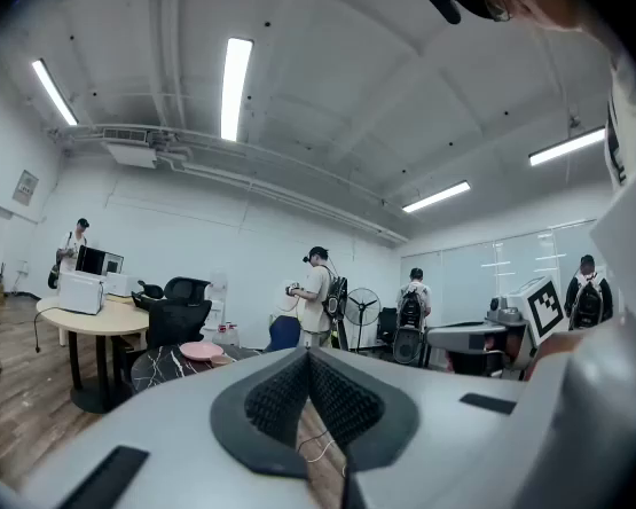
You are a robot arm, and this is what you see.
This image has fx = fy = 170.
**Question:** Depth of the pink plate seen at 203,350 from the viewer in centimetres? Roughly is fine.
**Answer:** approximately 81 cm

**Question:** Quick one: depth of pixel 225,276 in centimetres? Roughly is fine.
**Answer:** approximately 247 cm

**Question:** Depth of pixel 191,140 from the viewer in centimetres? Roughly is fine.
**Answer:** approximately 210 cm

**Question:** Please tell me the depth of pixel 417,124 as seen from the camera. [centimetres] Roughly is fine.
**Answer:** approximately 218 cm

